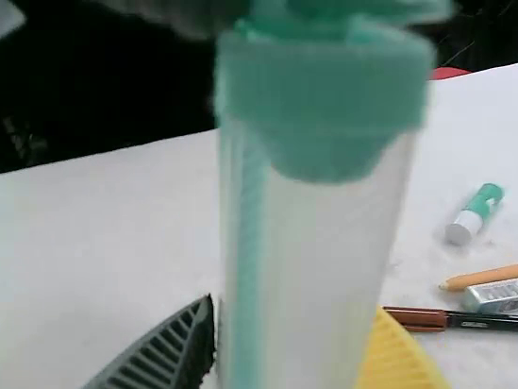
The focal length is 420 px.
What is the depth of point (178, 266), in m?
0.344
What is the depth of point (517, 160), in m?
0.430
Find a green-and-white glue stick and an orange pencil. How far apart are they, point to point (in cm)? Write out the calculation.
Green-and-white glue stick: pixel (470, 221), depth ~ 34.4 cm
Orange pencil: pixel (458, 283), depth ~ 30.2 cm
Difference across the image ~ 5.4 cm
Depth difference = 34.4 - 30.2 = 4.2 cm
Total distance = sqrt(difference across the image**2 + depth difference**2) = sqrt(5.4**2 + 4.2**2) = 6.8 cm
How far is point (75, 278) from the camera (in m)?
0.342
